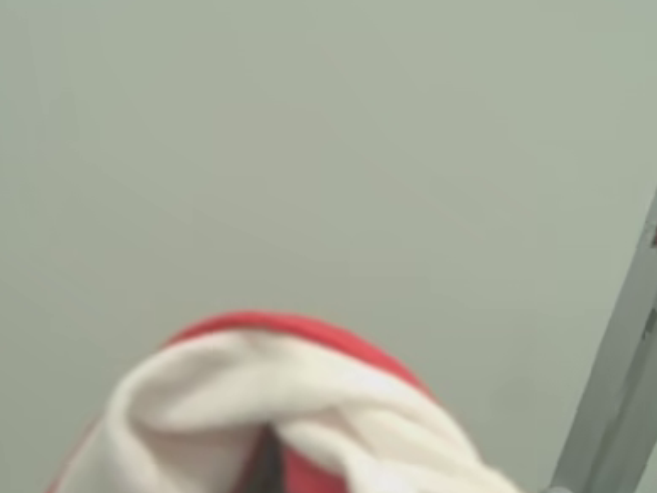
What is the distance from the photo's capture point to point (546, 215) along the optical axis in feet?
2.13

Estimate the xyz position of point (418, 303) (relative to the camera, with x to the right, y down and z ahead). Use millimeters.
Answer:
(72, 47, 669)

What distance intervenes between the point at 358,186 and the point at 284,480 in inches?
22.33

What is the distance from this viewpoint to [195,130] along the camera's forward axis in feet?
2.06

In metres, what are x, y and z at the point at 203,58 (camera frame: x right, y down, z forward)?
(-0.091, -0.136, 0.611)

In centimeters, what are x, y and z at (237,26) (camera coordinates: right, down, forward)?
(-6.5, -15.6, 60.4)

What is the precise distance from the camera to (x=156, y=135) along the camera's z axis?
0.63 m

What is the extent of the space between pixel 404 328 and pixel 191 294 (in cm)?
17.5

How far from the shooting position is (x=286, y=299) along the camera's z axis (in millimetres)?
663

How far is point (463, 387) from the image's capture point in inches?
27.17

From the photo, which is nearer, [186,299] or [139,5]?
[139,5]

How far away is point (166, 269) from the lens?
0.66 meters

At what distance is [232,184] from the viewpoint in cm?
64.0

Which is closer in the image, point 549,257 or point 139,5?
point 139,5

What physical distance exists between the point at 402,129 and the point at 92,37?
23.5cm

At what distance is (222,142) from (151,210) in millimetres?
78

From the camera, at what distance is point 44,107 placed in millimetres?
619

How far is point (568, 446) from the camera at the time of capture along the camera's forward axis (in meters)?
0.71

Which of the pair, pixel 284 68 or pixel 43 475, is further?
pixel 43 475

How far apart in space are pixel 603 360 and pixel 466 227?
0.550 ft

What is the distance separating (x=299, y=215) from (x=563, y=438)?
0.30 meters
